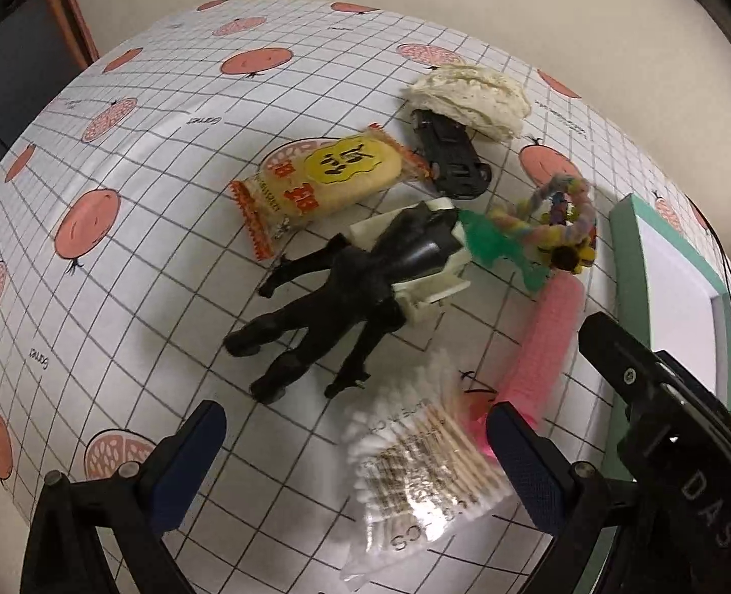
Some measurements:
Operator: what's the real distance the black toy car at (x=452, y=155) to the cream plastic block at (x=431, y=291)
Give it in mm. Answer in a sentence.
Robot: The straight-line distance between the black toy car at (x=452, y=155) and the cream plastic block at (x=431, y=291) is 91 mm.
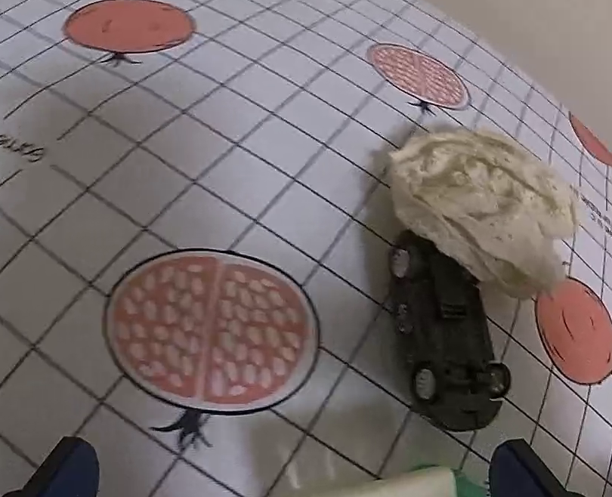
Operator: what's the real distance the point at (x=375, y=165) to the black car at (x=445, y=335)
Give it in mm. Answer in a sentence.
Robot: The straight-line distance between the point at (x=375, y=165) and the black car at (x=445, y=335) is 97 mm.
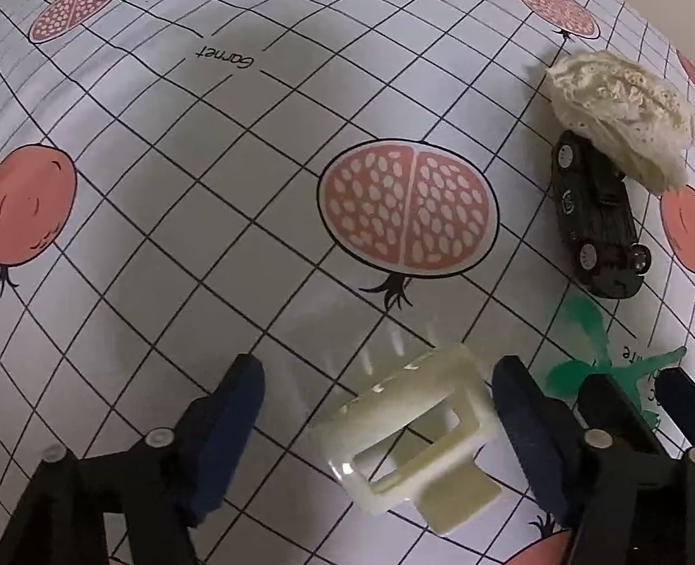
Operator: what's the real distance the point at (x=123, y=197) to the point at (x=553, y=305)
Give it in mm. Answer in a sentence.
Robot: The straight-line distance between the point at (x=123, y=197) and the point at (x=553, y=305) is 180 mm.
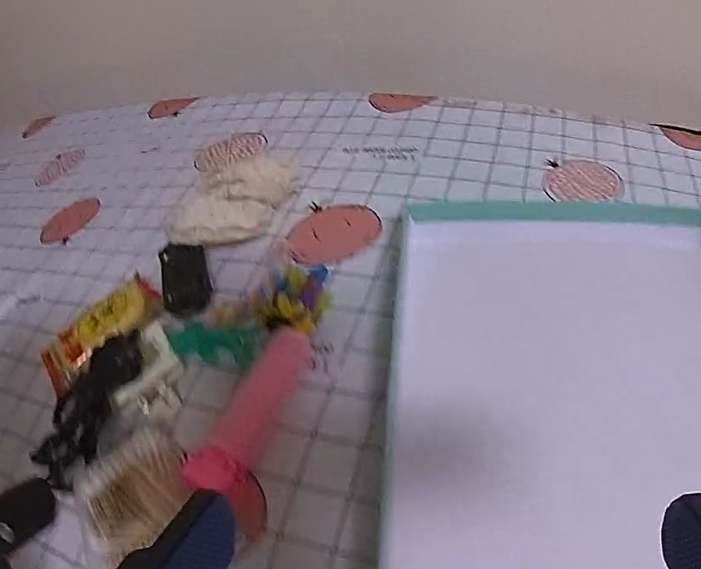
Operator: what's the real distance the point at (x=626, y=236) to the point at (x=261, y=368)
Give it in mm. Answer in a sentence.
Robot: The straight-line distance between the point at (x=626, y=236) and the point at (x=261, y=368) is 254 mm.
